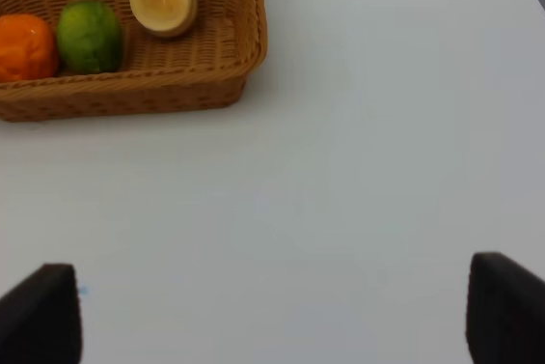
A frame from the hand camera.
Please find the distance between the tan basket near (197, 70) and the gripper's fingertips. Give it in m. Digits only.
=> 0.382
